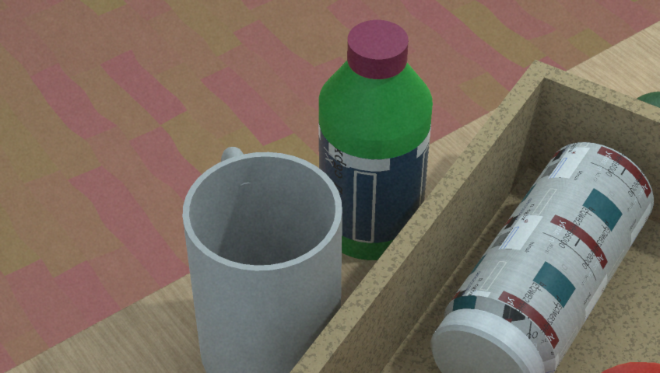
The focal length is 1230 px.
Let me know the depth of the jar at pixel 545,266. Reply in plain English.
It's roughly 59.9 centimetres from the lens.
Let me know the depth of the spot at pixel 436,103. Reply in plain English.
It's roughly 165.6 centimetres from the lens.
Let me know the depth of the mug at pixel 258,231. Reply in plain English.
It's roughly 62.8 centimetres from the lens.
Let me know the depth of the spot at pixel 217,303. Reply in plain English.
It's roughly 56.9 centimetres from the lens.
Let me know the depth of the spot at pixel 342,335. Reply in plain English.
It's roughly 55.6 centimetres from the lens.
